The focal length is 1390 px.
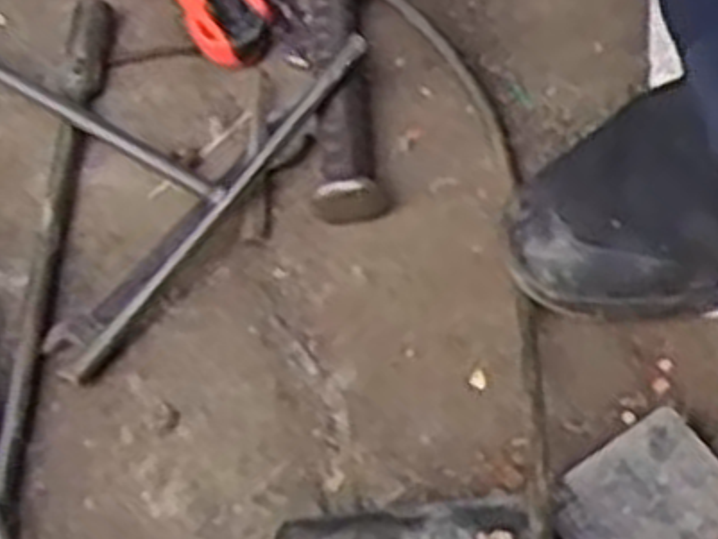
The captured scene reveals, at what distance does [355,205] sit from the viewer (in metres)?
0.575

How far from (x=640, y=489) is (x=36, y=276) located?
10.43 inches

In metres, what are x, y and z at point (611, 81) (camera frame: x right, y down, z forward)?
(0.112, -0.084, 0.608)

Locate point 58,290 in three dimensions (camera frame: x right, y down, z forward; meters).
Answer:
(-0.124, 0.009, 0.592)

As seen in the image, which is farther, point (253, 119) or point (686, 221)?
point (253, 119)

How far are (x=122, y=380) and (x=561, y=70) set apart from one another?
0.235 meters

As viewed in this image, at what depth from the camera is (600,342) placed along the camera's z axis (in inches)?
21.20

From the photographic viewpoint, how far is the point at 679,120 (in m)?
0.533

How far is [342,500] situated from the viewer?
1.710ft

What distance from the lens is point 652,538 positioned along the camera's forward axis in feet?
1.537

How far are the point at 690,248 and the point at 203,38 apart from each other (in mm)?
254

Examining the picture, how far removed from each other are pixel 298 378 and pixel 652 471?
0.486ft

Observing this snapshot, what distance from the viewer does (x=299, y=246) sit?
58.9 centimetres

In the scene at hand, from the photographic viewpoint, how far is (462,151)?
23.87 inches

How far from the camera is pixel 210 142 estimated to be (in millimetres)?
627

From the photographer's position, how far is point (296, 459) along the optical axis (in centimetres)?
53.4

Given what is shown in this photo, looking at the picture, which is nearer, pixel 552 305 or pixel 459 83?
pixel 552 305

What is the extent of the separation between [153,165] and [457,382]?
167mm

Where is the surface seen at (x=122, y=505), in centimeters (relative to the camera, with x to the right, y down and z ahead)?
(-8.8, 8.8, 53.5)

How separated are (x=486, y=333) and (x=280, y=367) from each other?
8.3 centimetres
